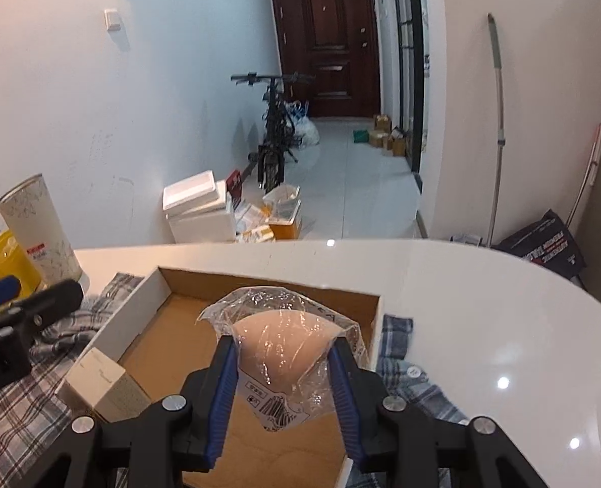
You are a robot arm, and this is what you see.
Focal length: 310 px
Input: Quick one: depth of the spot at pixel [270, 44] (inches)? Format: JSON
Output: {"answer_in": 117.8}
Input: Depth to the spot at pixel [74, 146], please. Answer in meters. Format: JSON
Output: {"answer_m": 0.793}
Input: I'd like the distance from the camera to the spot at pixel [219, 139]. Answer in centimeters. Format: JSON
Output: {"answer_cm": 195.6}
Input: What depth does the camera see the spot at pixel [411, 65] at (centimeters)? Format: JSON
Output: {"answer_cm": 200.5}
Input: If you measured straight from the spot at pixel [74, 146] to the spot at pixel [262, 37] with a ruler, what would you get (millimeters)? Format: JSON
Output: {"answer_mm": 2655}
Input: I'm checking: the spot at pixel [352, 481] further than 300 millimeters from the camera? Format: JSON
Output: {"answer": false}
